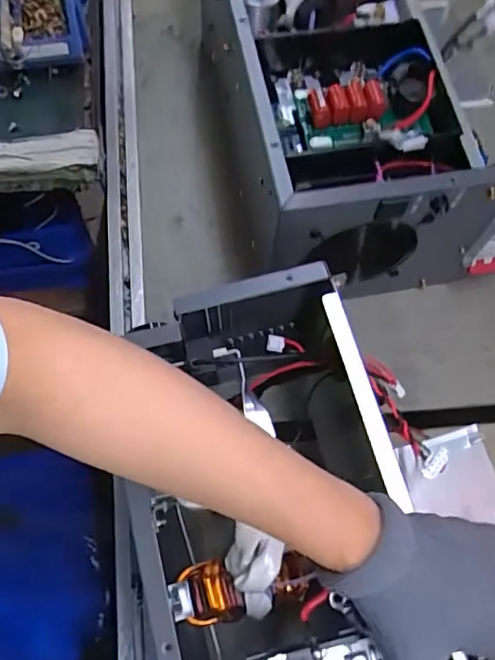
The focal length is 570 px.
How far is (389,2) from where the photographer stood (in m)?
0.579

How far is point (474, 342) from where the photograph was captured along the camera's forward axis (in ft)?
2.082

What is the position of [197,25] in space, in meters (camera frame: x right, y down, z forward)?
(-0.068, -0.413, 0.787)

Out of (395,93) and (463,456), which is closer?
(463,456)

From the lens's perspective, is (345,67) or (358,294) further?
(358,294)

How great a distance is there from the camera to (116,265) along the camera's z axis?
69.2cm

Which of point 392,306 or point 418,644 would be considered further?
point 392,306

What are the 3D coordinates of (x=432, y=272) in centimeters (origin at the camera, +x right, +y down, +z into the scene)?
(20.3, -6.3, 63.5)

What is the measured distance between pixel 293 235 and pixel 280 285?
0.094 metres

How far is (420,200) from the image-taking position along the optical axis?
1.623 ft

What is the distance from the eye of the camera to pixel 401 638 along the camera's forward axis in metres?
0.303

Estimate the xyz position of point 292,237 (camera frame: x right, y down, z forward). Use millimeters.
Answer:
(40, -83, 513)

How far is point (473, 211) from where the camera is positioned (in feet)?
1.726

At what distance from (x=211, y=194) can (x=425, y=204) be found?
0.271 m

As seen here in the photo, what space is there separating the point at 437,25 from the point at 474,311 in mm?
336

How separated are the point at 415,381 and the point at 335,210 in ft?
0.782

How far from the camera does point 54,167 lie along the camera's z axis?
0.677 meters

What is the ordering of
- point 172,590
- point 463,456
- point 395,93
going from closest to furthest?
1. point 172,590
2. point 463,456
3. point 395,93

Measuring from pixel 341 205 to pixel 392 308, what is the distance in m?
0.209

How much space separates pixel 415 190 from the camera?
1.588ft

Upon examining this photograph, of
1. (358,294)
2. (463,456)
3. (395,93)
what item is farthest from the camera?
(358,294)

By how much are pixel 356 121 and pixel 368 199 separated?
101 mm

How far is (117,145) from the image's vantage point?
2.387 feet
